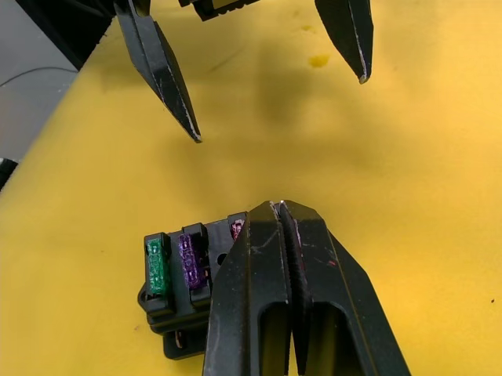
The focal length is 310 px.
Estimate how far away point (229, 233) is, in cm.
12.3
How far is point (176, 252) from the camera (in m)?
0.126
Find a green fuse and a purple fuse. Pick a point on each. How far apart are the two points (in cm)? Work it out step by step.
Green fuse: at (159, 276), depth ≈ 11.5 cm
Purple fuse: at (194, 274), depth ≈ 11.1 cm
Gap in the image plane ≈ 1.4 cm
Depth gap = 11.5 - 11.1 = 0.4 cm
Distance = √(gap in the image plane² + depth gap²) = √(1.4² + 0.4²) = 1.5 cm
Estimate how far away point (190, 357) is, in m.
0.124
